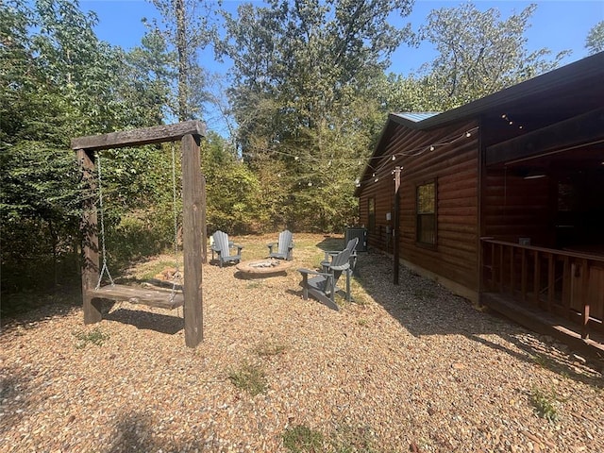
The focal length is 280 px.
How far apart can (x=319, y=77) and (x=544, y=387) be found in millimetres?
18819

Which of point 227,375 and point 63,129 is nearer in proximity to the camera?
point 227,375

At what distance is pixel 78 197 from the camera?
11.3 feet

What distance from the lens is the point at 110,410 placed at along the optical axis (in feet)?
7.09

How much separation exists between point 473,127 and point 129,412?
564 cm

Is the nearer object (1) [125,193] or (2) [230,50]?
(1) [125,193]

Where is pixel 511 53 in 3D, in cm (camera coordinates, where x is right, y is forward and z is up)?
(1299, 1748, 1071)

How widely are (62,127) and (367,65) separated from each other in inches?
813

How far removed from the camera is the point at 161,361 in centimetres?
284

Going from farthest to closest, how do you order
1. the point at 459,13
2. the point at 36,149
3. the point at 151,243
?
the point at 459,13, the point at 151,243, the point at 36,149

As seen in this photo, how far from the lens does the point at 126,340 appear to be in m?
3.31

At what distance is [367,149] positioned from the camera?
1725cm

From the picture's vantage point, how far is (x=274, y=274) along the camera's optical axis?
22.0 feet

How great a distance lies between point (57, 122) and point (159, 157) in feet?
9.31

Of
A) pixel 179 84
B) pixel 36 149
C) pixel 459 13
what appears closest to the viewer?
pixel 36 149

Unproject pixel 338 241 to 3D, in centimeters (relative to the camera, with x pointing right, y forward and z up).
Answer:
(175, 1360, -70)

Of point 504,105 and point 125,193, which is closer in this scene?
point 504,105

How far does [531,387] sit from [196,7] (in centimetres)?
1905

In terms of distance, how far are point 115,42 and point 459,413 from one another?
14.8 metres

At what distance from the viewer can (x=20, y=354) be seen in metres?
2.99

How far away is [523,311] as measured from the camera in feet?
11.1

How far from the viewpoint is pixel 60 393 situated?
2369 millimetres

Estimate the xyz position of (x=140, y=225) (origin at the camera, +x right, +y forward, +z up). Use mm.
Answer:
(-5466, 9547, 48)
